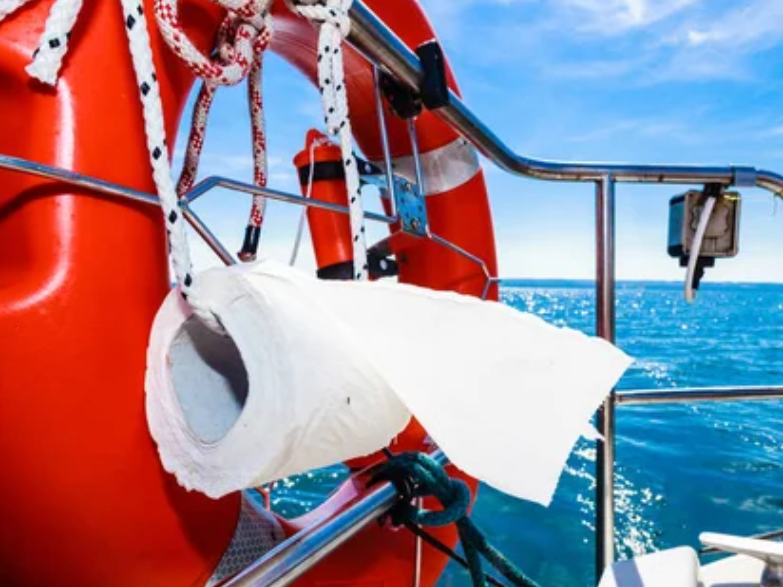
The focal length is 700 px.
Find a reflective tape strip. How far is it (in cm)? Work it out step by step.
Pixel: (441, 168)
Opposite edges: (394, 171), (477, 160)
Span in the image = √((477 − 394)² + (171 − 160)²) = 84 px
Physical span ≈ 10.8 cm
Depth = focal length × physical span / span in the image = 700 × 10.8 / 84 = 90.0 cm
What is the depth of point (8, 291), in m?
0.420
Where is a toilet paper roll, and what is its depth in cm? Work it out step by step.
Pixel: (363, 380)
Opposite edges: (151, 373), (607, 388)
Span in the image = √((607 − 151)² + (388 − 373)²) = 456 px
Physical span ≈ 23.8 cm
Depth = focal length × physical span / span in the image = 700 × 23.8 / 456 = 36.5 cm
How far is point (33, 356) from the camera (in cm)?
41.8
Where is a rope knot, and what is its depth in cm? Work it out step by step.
Pixel: (232, 29)
Opposite edges: (156, 21), (272, 23)
Span in the image = √((272 − 156)² + (23 − 21)²) = 116 px
Physical span ≈ 8.1 cm
Depth = focal length × physical span / span in the image = 700 × 8.1 / 116 = 48.9 cm
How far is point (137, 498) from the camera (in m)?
0.457
